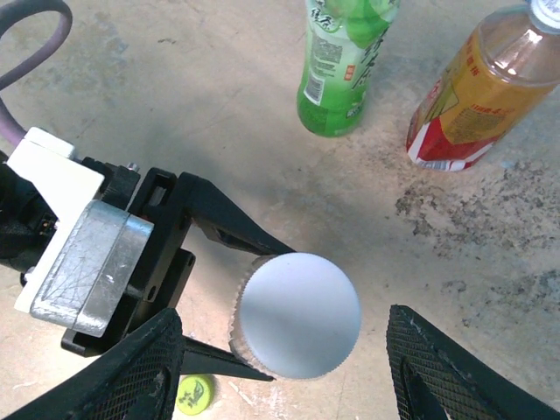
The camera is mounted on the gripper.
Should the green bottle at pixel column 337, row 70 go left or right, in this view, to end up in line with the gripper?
left

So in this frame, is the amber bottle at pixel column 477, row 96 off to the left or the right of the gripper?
right

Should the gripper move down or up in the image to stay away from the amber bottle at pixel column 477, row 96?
down

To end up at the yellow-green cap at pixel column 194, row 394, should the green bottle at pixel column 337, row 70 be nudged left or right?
left

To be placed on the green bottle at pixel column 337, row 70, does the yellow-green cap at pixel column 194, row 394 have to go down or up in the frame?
up

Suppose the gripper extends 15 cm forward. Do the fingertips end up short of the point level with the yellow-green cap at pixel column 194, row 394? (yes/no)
no

